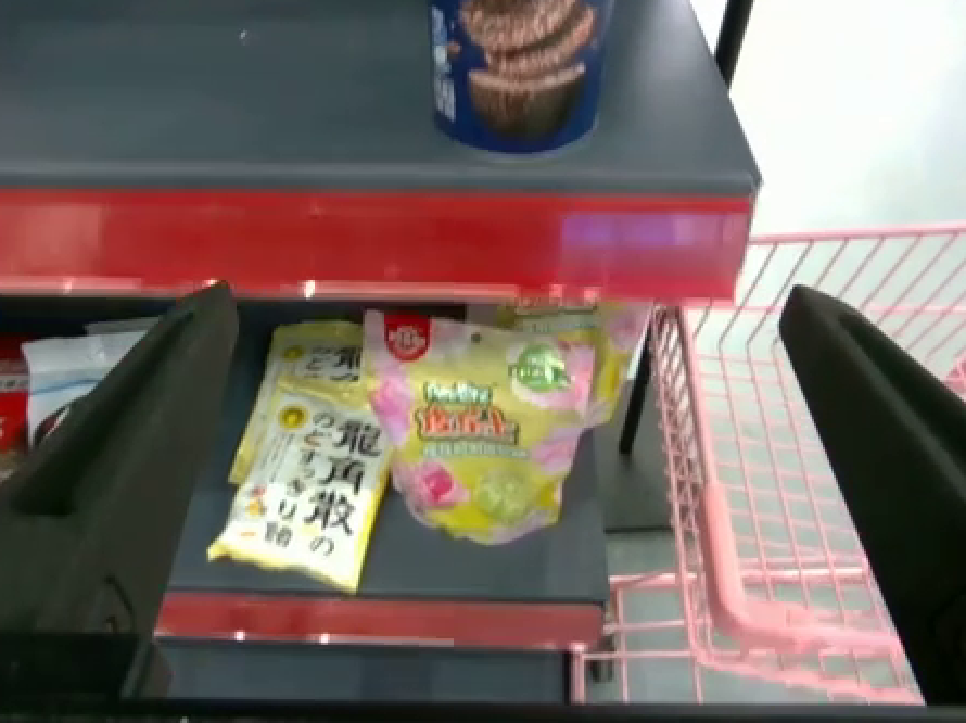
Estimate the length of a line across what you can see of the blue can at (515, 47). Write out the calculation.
Actual span ≈ 5.8 cm
Endpoints: (433, 47), (602, 47)
Span in pixels = 602 - 433 = 169 px
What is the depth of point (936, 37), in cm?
228.3
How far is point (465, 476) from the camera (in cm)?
55.3
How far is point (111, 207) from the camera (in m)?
0.266
